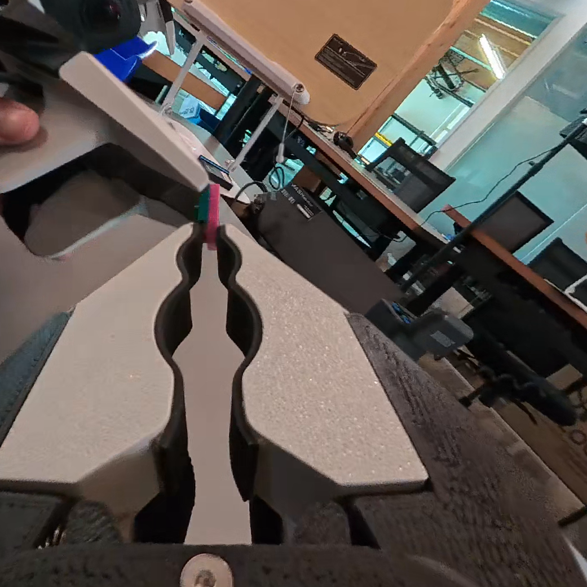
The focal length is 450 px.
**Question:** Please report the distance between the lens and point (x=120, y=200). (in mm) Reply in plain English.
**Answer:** The camera is 167mm from point (x=120, y=200).

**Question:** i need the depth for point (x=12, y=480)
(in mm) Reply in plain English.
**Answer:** Around 60mm.

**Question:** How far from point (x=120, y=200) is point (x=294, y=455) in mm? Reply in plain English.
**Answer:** 134mm

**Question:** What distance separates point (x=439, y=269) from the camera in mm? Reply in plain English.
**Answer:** 2234mm.

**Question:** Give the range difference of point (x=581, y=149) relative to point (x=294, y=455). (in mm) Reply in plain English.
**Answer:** I'd say 1587mm.

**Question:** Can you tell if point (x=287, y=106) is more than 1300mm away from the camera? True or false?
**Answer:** true

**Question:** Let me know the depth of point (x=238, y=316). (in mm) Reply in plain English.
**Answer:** 102mm from the camera.

